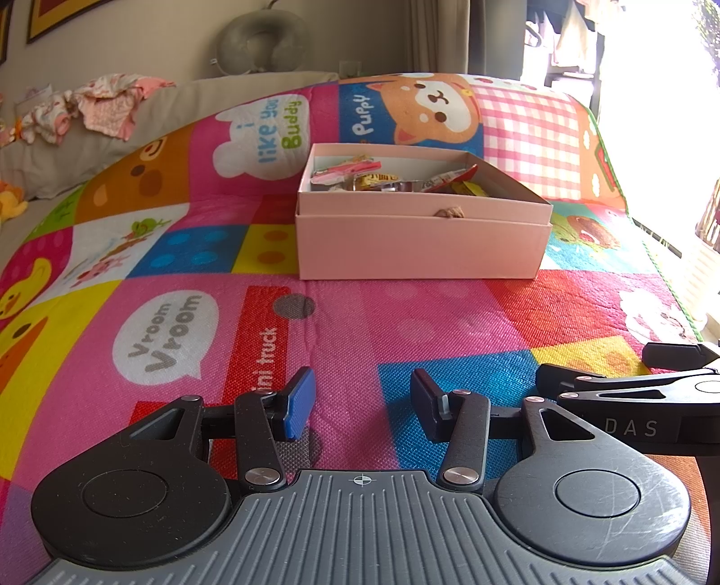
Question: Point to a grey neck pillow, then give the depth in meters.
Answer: (x=263, y=42), 0.874 metres

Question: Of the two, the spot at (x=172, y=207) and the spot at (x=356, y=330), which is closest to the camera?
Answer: Pretty sure it's the spot at (x=356, y=330).

